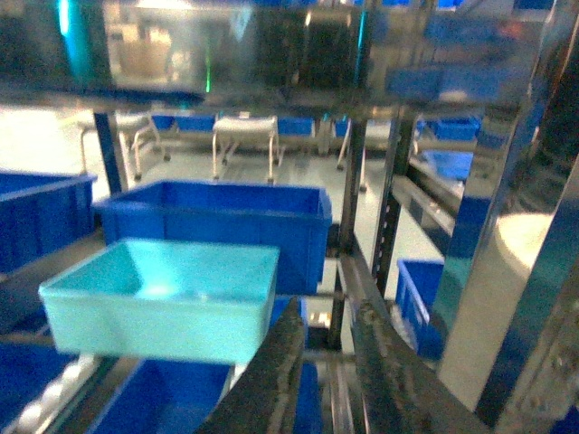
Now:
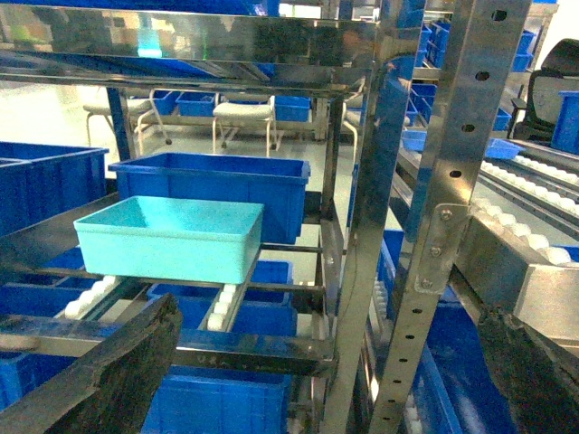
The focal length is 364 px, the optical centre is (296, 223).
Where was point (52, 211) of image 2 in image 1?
[26, 254]
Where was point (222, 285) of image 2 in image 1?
[231, 365]
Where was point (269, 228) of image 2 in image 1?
[285, 276]
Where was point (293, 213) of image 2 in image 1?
[314, 259]
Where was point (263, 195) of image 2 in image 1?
[278, 237]
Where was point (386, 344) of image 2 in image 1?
out of view
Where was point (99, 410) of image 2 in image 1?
on the gripper
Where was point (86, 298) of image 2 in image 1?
[51, 395]
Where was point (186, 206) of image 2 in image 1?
[185, 253]
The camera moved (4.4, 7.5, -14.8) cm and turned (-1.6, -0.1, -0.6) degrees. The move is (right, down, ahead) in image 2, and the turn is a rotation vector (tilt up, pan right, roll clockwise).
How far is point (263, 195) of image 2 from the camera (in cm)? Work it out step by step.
In image 1: (278, 237)
Lens distortion: small
Without the rotation = (278, 237) rotated by (1.6, 0.1, 0.6) degrees = (279, 227)
Shift in y = 227 - 195 = 32 px
Pixels from centre = 227 - 223 = 4 px
Depth = (focal length * move down - pixels from centre * move ahead) / shift = (364 * 7.5 - 4 * (-14.8)) / 32 = (2730 - (-59.2)) / 32 = 2789.2 / 32 = 87.2 cm
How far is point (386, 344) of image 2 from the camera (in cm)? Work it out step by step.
In image 1: out of view, so can't triangulate
Depth: about 54.2 cm
